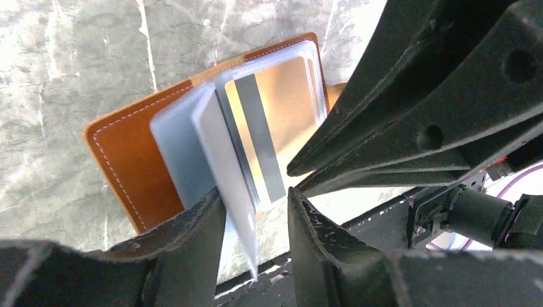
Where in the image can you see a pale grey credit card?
(226, 163)

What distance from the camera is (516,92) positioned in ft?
0.23

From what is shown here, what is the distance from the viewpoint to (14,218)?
13.2 centimetres

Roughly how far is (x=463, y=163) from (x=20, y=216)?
0.20 metres

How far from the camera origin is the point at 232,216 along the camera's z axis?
145 mm

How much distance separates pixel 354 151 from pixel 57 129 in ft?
0.44

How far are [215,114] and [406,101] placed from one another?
8.7 centimetres

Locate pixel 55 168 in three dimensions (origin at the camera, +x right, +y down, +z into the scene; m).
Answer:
(-0.101, 0.007, 0.137)

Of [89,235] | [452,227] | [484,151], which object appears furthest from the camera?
[452,227]

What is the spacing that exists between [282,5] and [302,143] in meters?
0.09

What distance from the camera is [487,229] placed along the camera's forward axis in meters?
0.35

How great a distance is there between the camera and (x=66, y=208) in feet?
0.47

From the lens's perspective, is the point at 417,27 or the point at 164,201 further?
the point at 164,201

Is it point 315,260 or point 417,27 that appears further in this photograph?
point 417,27

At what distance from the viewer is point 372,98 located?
113 mm

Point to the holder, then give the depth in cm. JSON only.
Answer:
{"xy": [126, 159], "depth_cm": 12.1}

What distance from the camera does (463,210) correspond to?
37.4cm

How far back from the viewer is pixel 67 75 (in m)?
0.13

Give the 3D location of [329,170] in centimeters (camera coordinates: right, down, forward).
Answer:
(2.6, 0.8, 13.5)
